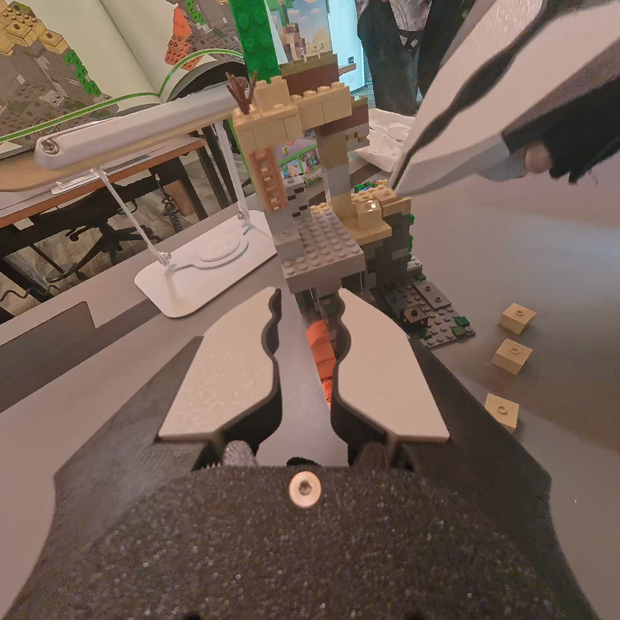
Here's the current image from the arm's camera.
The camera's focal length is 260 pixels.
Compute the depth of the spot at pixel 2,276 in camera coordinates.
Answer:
Approximately 89.1 inches.
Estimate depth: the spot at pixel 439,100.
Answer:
Approximately 5.1 inches.
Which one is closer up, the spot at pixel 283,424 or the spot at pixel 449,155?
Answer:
The spot at pixel 449,155.
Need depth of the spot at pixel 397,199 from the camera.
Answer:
Approximately 7.4 inches.
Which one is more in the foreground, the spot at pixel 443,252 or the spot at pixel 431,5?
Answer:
The spot at pixel 443,252.
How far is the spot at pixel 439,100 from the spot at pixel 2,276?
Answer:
Approximately 136.8 inches.
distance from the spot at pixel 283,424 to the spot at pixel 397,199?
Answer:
Approximately 7.2 inches.
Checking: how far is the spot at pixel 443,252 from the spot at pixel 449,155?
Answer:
Approximately 7.2 inches.
